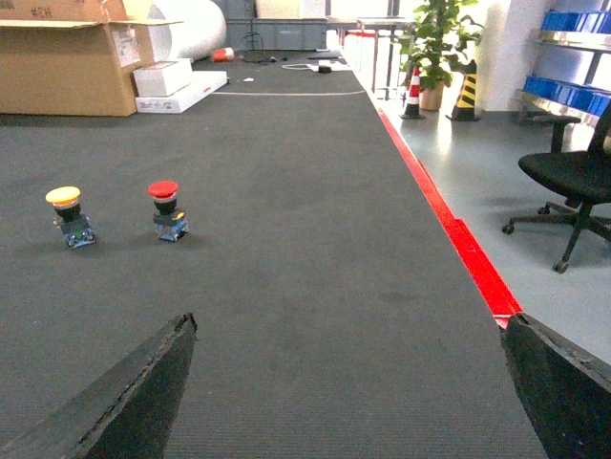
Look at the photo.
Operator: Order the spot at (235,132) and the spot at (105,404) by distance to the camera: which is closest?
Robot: The spot at (105,404).
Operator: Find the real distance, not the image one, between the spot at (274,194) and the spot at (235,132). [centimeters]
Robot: 41.0 cm.
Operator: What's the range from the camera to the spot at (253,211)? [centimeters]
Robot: 62.5 cm.
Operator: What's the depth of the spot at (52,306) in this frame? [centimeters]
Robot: 42.1 cm.
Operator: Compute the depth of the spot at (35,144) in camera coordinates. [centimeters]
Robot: 91.4 cm.
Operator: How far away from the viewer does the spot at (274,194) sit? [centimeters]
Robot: 68.6 cm.
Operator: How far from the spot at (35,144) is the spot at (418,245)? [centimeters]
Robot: 92.0 cm.
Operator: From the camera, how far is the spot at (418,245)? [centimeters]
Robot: 54.5 cm.
